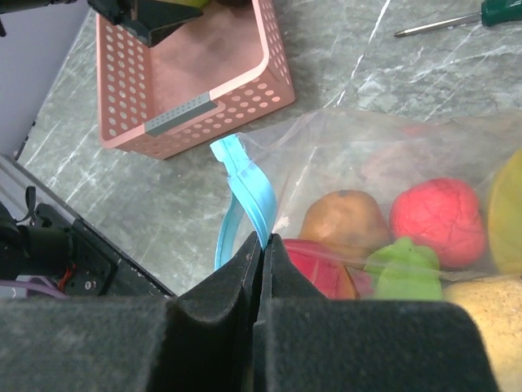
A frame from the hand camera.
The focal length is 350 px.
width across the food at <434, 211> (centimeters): 5.7
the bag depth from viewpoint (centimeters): 23.5
